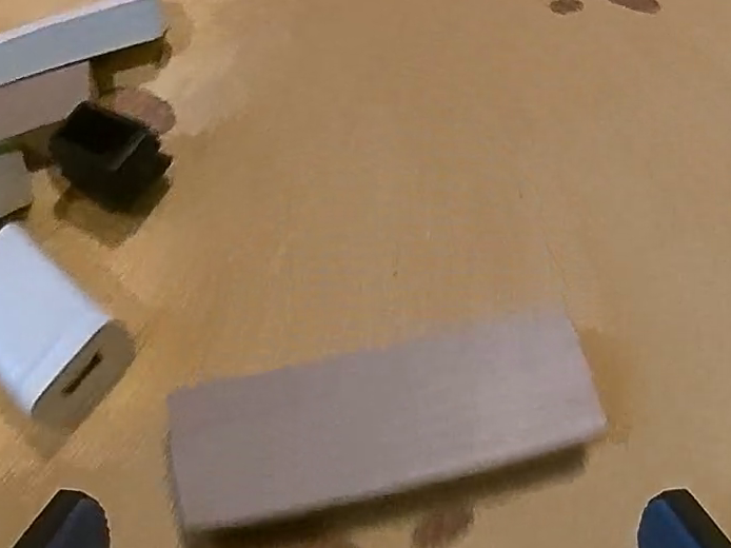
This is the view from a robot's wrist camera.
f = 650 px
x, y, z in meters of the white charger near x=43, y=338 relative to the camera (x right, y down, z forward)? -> (-0.072, 0.006, 0.127)
